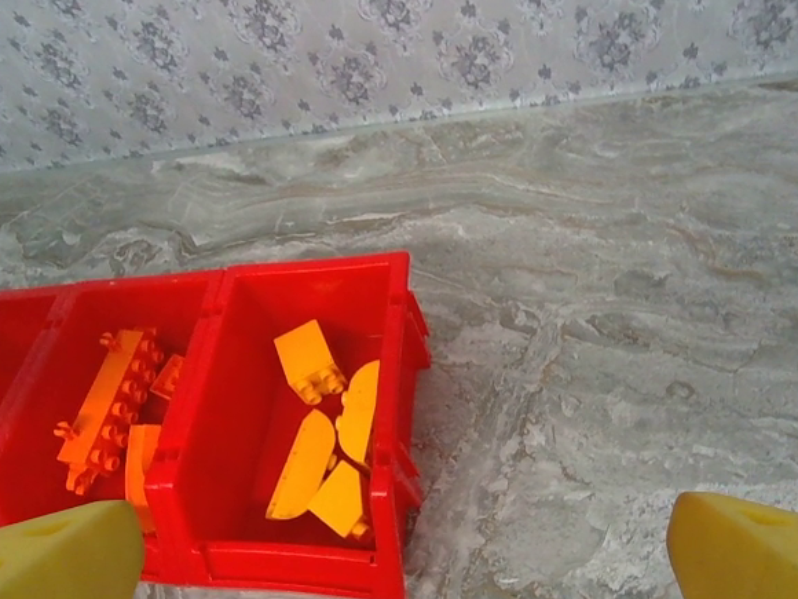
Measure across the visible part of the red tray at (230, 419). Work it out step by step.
Actual size ≈ 18.2 cm
Edge pixels: (193, 273), (193, 584)
Size in the image = 584 − 273 = 311 px
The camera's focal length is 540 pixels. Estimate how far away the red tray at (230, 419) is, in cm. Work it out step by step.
Depth = focal length × actual size ÷ size in the image = 540 × 18.2 ÷ 311 = 31.6 cm
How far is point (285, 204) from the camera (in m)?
0.483
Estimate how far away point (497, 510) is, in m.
0.298
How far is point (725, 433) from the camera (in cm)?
29.0
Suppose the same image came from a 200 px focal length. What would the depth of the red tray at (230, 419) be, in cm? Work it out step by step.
Depth = focal length × actual size ÷ size in the image = 200 × 18.2 ÷ 311 = 11.7 cm
